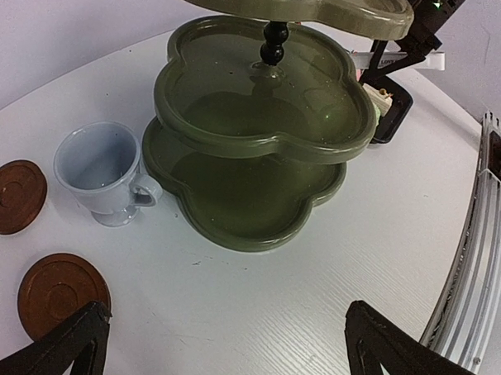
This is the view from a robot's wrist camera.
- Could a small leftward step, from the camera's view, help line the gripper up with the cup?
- yes
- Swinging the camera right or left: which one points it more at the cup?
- left
